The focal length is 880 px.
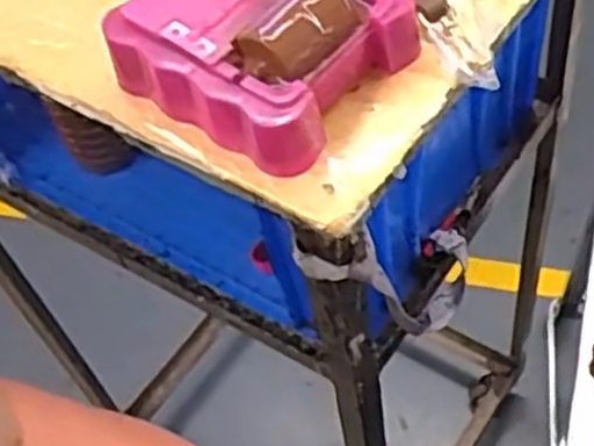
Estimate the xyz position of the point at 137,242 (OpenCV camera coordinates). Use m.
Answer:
(-0.134, 0.021, 0.843)

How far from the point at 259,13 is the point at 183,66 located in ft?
0.141

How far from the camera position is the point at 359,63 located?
0.449m

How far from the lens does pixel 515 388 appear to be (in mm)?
1454

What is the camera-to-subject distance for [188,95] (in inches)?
17.32

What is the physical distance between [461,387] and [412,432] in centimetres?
12.2

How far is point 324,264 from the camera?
0.550 m

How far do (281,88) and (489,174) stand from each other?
1.473 ft

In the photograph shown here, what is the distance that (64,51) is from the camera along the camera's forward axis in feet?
1.597

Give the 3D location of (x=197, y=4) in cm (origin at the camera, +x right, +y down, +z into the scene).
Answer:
(-3.9, -9.6, 43.4)

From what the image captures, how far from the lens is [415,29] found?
451 mm

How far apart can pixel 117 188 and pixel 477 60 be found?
524 millimetres

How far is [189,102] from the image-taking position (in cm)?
44.4

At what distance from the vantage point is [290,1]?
0.432 m

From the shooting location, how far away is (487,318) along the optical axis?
1524 millimetres

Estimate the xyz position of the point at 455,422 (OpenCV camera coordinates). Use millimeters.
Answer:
(272, 343, 1473)
